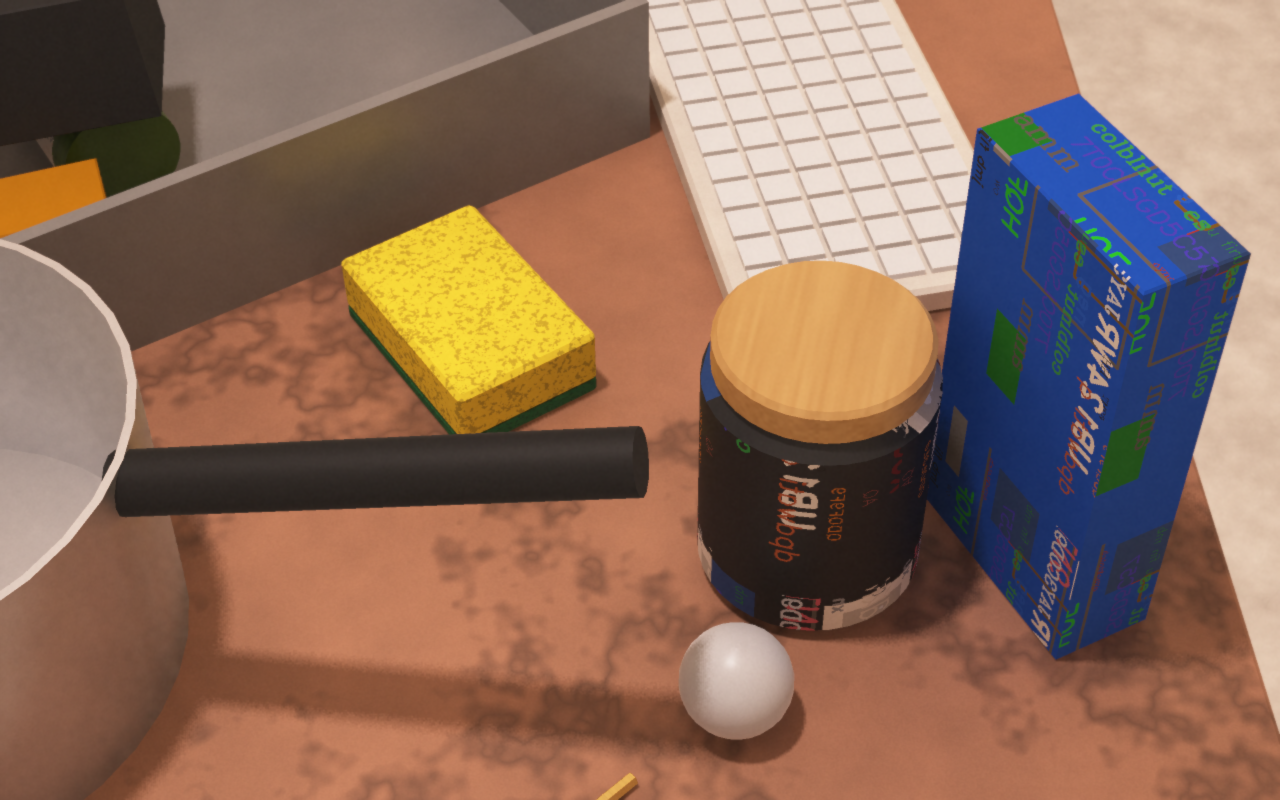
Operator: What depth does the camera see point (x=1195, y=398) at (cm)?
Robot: Roughly 63.0 cm.
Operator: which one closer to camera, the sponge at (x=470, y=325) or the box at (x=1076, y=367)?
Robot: The box.
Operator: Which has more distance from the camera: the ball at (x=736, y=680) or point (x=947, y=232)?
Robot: Point (x=947, y=232).
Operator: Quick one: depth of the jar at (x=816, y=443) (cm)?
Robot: Roughly 64.5 cm.
